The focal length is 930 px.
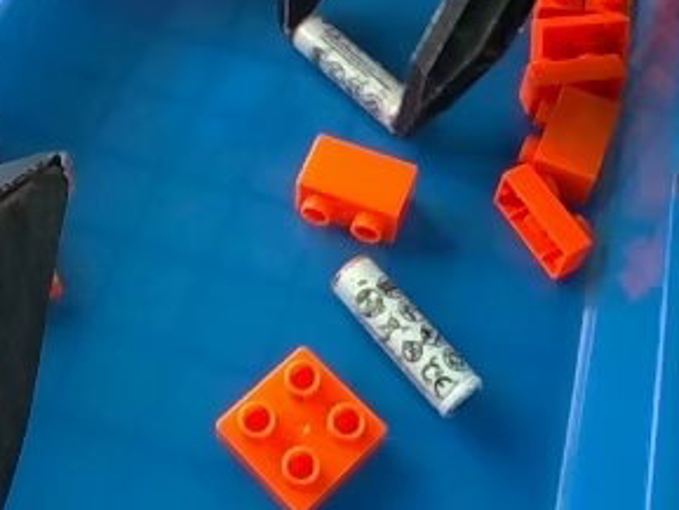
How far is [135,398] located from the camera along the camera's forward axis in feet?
0.768

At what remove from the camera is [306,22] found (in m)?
0.282

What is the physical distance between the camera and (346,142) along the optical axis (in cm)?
27.4

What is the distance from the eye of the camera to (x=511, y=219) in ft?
0.856

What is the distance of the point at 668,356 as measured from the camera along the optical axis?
18.7cm

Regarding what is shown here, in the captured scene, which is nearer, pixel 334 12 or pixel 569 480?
pixel 569 480

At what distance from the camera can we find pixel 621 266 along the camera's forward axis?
23.4cm

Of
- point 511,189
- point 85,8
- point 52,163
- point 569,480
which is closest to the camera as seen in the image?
point 52,163

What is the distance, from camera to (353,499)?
0.741 feet

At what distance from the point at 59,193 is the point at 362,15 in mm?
218

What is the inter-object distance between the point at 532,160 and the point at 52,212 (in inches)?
7.37

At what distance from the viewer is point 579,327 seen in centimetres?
24.9

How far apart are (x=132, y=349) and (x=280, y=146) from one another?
0.074 meters

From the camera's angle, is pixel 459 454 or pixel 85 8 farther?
pixel 85 8

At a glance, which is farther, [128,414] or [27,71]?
[27,71]

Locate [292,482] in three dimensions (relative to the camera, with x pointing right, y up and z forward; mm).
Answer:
(-11, -50, 213)

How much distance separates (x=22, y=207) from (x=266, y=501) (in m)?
0.154

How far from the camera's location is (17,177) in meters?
0.086

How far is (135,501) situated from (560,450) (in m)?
0.102

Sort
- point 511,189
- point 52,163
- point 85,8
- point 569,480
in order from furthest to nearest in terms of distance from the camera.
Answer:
point 85,8
point 511,189
point 569,480
point 52,163

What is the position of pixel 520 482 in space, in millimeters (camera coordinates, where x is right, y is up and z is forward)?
(43, -54, 230)

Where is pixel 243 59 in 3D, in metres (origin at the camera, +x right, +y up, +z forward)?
(-0.030, 0.062, 0.287)
